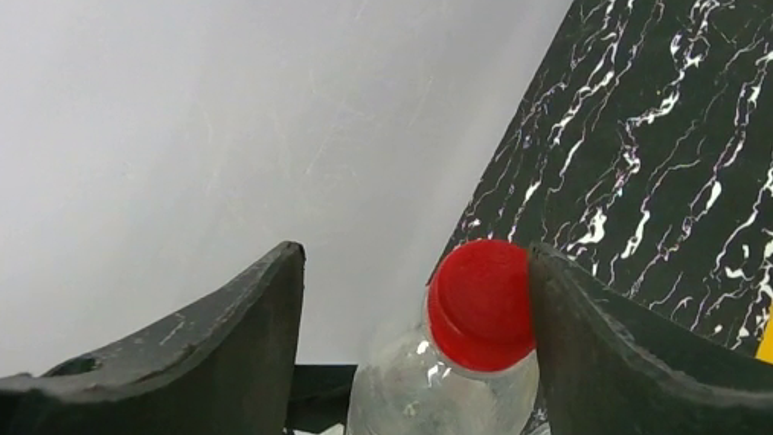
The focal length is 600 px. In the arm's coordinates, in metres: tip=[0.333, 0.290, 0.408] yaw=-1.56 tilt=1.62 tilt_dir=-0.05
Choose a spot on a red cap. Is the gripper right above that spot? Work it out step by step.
Red cap: pixel (477, 309)
Spot straight below the gripper: (443, 272)
Error right in the image ≈ 0.006 m
Error up in the image ≈ -0.011 m
Image right, in the arm's axes = (cos(yaw), sin(yaw)) = (cos(-1.56), sin(-1.56)) = (0.011, -1.000)
Image up, in the arm's axes = (-sin(yaw), cos(yaw)) = (1.000, 0.011)
Move = error right × image right + error up × image up = 0.006 × (0.011, -1.000) + (-0.011) × (1.000, 0.011) = (-0.011, -0.006) m
New position = tip + move = (0.333, 0.290) + (-0.011, -0.006) = (0.322, 0.284) m
Distance to move = √((-0.011)² + (-0.006)²) = 0.013 m
Lined up (within 0.02 m)? 0.013 < 0.02, so yes
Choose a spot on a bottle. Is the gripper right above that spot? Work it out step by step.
Bottle: pixel (444, 397)
Spot straight below the gripper: (443, 272)
Error right in the image ≈ -0.042 m
Error up in the image ≈ -0.008 m
Image right, in the arm's axes = (cos(yaw), sin(yaw)) = (cos(-1.56), sin(-1.56)) = (0.011, -1.000)
Image up, in the arm's axes = (-sin(yaw), cos(yaw)) = (1.000, 0.011)
Move = error right × image right + error up × image up = -0.042 × (0.011, -1.000) + (-0.008) × (1.000, 0.011) = (-0.008, 0.042) m
New position = tip + move = (0.333, 0.290) + (-0.008, 0.042) = (0.325, 0.332) m
Distance to move = √((-0.008)² + 0.042²) = 0.043 m
Lined up (within 0.02 m)? 0.043 ≥ 0.02, so no
